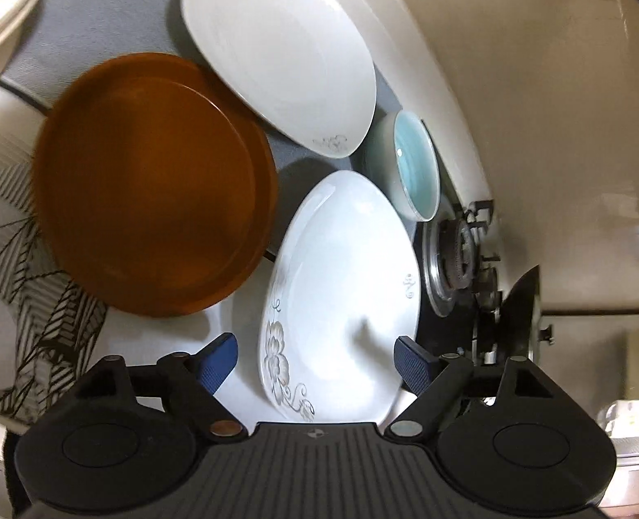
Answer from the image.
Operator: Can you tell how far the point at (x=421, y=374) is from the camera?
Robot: 0.111 m
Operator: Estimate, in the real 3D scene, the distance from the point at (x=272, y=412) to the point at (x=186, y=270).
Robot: 0.121 m
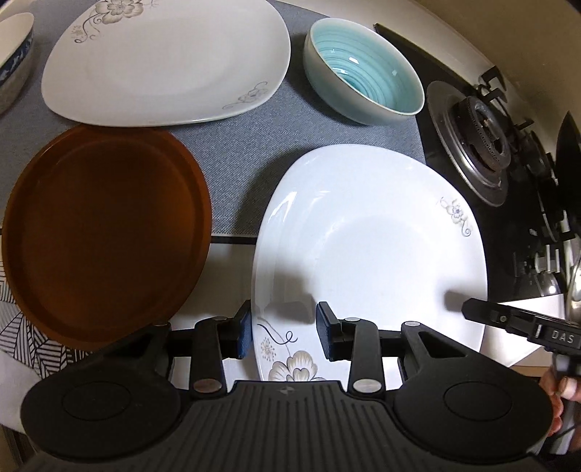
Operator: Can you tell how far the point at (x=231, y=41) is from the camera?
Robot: 0.185 m
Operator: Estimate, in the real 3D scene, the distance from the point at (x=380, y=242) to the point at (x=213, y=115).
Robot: 0.142 m
